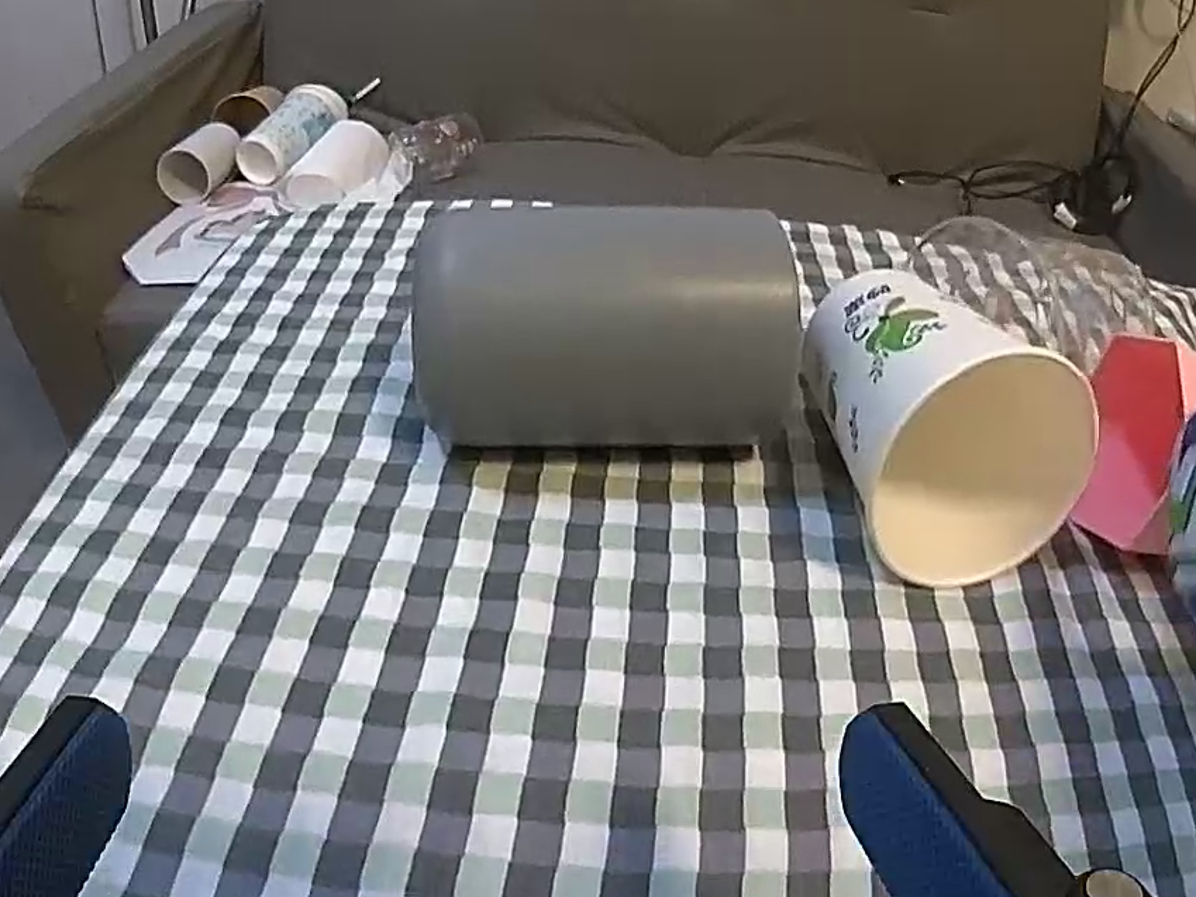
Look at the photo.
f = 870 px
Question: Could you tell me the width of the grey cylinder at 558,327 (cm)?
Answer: 6.5 centimetres

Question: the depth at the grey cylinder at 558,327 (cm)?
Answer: 21.9 centimetres

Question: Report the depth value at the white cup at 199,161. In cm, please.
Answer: 90.6 centimetres

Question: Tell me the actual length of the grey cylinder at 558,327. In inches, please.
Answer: 4.0 inches

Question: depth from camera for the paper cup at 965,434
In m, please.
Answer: 0.199 metres

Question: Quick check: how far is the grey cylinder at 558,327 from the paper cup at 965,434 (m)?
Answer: 0.110 metres

